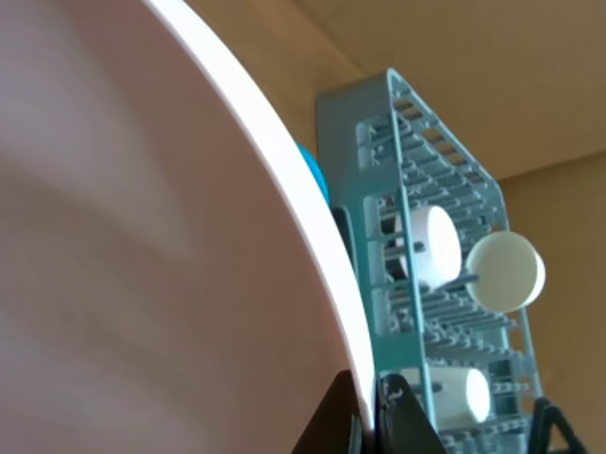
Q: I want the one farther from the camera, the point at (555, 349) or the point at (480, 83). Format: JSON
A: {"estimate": "point at (555, 349)"}
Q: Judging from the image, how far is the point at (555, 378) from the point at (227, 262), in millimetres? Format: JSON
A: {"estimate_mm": 1084}
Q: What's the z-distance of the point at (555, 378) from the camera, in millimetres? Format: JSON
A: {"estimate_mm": 1011}
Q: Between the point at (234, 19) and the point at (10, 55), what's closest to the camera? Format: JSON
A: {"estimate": "point at (10, 55)"}
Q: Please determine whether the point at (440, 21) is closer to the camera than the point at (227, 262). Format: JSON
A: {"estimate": false}
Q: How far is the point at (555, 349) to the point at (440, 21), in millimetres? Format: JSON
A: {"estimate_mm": 717}
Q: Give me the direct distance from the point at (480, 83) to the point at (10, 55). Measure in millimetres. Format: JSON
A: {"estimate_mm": 822}
